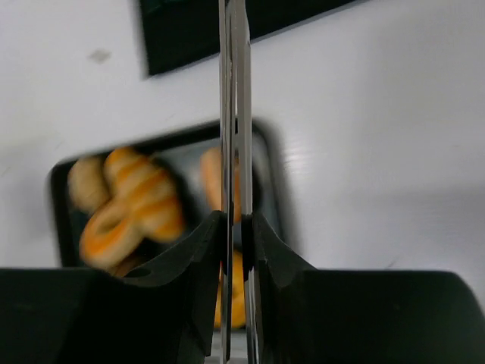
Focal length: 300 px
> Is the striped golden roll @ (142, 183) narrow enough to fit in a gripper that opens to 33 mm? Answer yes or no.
no
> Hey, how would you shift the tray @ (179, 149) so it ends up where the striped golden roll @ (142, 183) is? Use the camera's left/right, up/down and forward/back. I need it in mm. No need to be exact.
33 mm left, 42 mm down and 37 mm back
